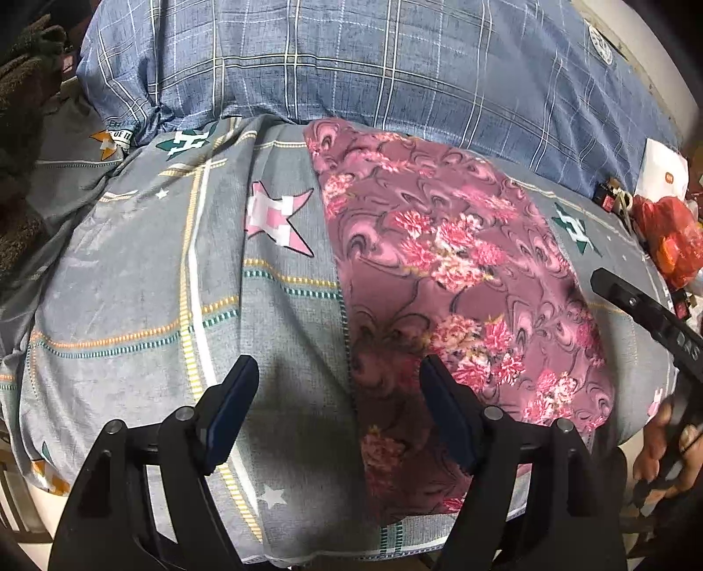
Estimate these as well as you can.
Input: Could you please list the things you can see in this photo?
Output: I can see a blue plaid pillow or cushion, a grey sheet with stars and stripes, a folded maroon floral cloth, a red plastic bag, a white bag, black gripper jaws and part of a hand.
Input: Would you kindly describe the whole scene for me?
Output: A grey sheet decorated with stars and coloured stripes covers a bed-like surface, with a blue plaid pillow or cushion along the far side. A maroon cloth with pink flowers lies on the sheet, and a red plastic bag and a white bag sit at the right. Black gripper jaws reach in from the bottom, and a hand is partly visible at the right edge beside another black device.
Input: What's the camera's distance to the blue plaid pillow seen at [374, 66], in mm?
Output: Approximately 290 mm.
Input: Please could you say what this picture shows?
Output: The picture shows a maroon floral cloth lying on a grey patterned sheet in front of a blue plaid pillow or cushion, with black gripper jaws in the foreground.
